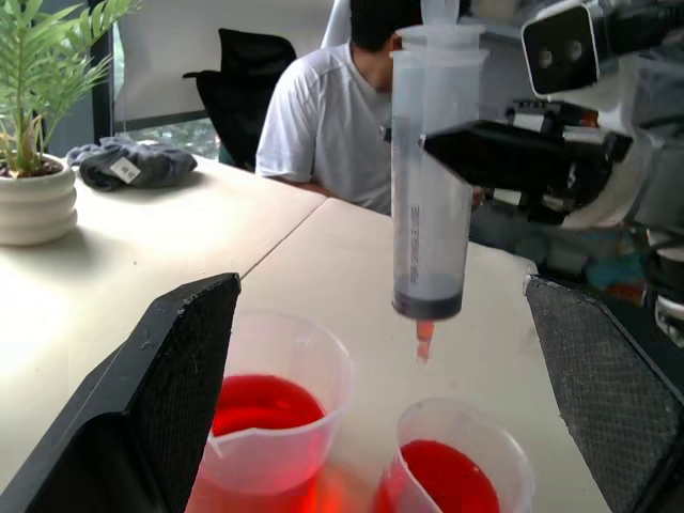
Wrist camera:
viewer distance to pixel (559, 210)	0.219 metres
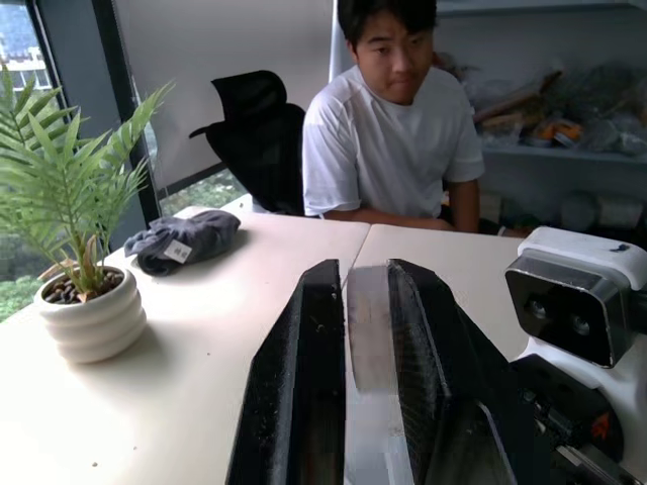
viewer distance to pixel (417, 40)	0.806 metres
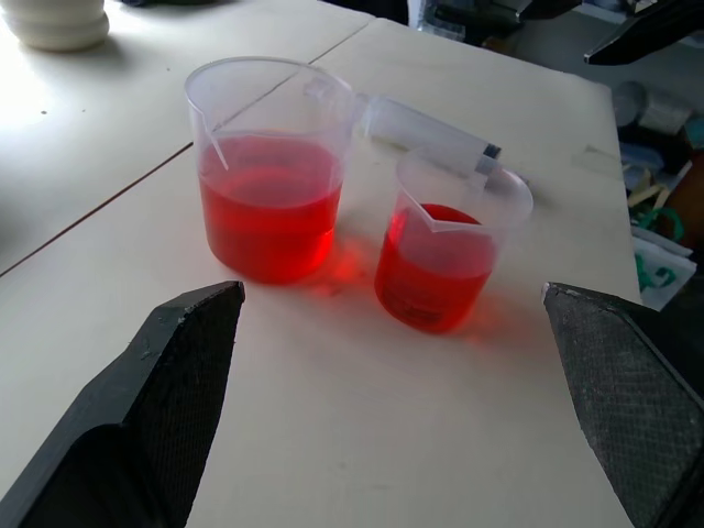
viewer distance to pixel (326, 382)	0.232 metres
